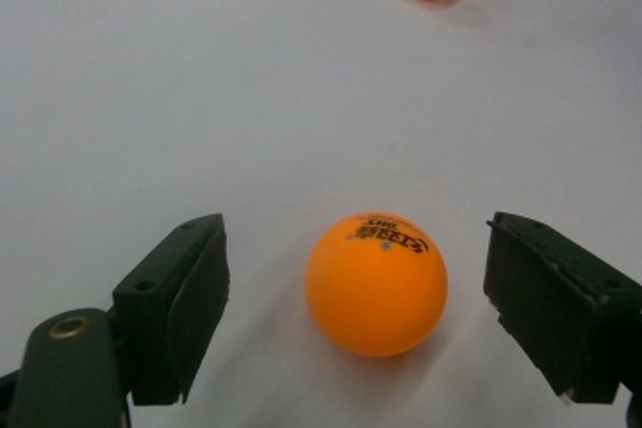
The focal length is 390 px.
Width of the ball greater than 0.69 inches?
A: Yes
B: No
A
